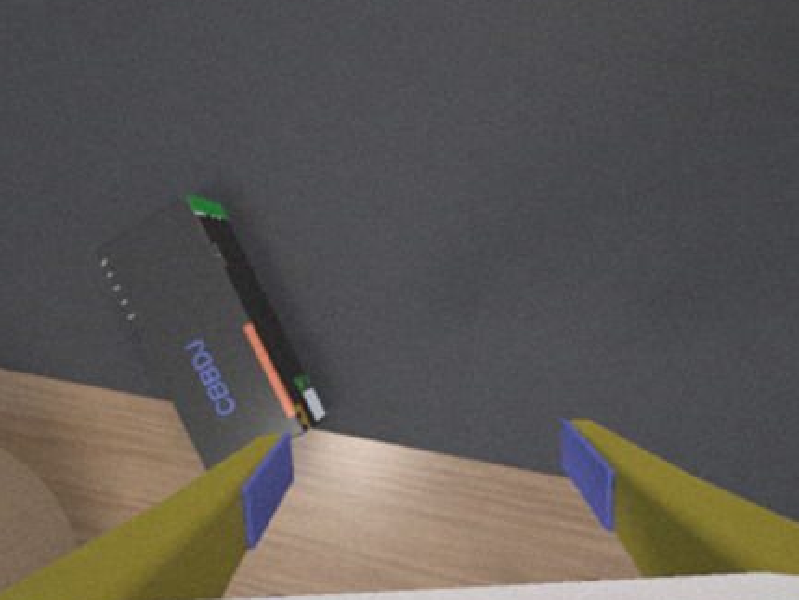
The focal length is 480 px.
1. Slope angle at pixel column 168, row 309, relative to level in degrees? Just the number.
0
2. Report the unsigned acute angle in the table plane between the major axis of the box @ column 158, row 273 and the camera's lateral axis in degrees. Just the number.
63
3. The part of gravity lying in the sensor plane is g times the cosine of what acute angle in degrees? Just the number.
78
